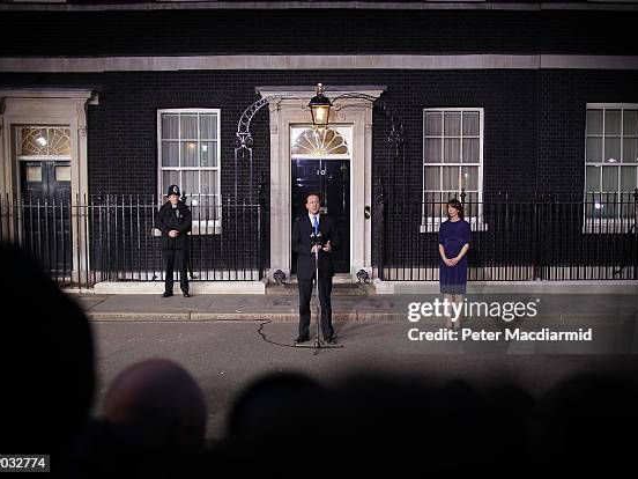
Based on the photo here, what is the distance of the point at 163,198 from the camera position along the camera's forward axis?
1362 cm

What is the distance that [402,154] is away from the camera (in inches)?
527

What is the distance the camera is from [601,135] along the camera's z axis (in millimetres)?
13550

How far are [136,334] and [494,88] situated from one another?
28.4ft

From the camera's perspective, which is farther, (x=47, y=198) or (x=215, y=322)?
(x=47, y=198)

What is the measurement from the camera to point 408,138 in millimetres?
13359

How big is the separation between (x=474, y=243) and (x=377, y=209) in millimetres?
2167

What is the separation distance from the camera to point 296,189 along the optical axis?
13.5m

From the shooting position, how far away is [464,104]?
13362mm

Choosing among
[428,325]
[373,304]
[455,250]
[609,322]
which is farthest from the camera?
[373,304]

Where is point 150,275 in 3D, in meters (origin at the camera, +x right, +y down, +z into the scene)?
(-3.50, 0.76, 13.43)

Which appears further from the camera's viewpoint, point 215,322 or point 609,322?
point 215,322

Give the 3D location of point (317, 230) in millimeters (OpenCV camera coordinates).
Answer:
(-24, -121, 9010)

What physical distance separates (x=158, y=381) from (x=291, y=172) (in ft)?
40.7

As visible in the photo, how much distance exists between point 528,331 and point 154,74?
1028 cm

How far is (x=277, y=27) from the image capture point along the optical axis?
13307mm

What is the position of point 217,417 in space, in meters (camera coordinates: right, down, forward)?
(-0.28, 0.49, 1.78)

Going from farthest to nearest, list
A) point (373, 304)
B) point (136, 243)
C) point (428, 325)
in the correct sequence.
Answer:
point (136, 243), point (373, 304), point (428, 325)

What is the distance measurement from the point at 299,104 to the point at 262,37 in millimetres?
1637

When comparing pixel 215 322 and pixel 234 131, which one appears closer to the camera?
pixel 215 322

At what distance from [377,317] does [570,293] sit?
4369 mm

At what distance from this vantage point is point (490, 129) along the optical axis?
525 inches

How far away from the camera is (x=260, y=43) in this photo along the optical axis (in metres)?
13.4
